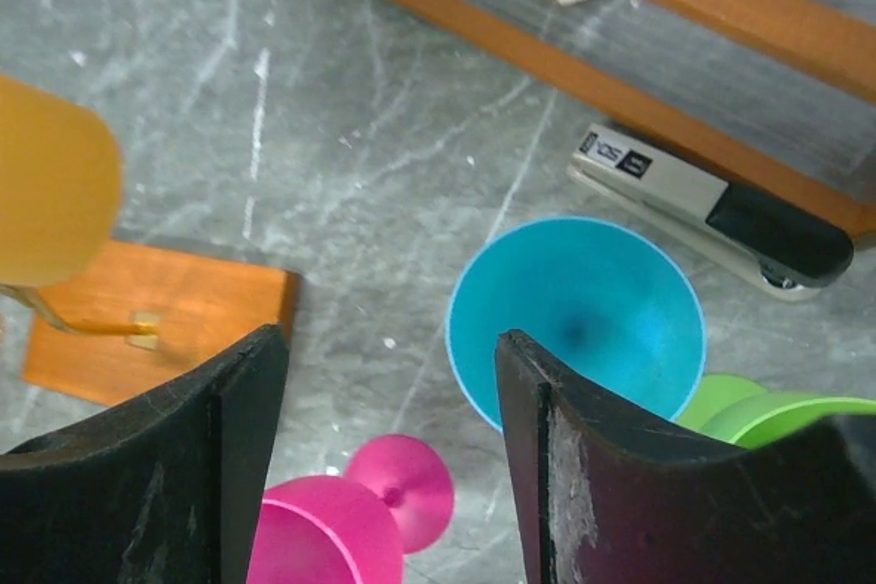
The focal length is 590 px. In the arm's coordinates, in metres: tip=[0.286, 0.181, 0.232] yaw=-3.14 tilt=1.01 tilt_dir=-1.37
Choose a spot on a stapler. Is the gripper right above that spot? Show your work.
Stapler: at (781, 249)
Where the gripper would land: (456, 333)
Offset right in the image ≈ 0.135 m
Offset up in the image ≈ 0.041 m
Image right, in the arm's axes = (cos(yaw), sin(yaw)) = (cos(-3.14), sin(-3.14)) = (-1.000, -0.002)
Image up, in the arm's axes = (-sin(yaw), cos(yaw)) = (0.002, -1.000)
Move = offset right * image right + offset up * image up = 0.135 * (-1.000, -0.002) + 0.041 * (0.002, -1.000) = (-0.135, -0.041) m
New position = tip + move = (0.286, 0.181) + (-0.135, -0.041) = (0.151, 0.140) m
Length of the move = sqrt((-0.135)^2 + (-0.041)^2) = 0.141 m
Lined up (within 0.02 m)? 0.141 >= 0.02, so no
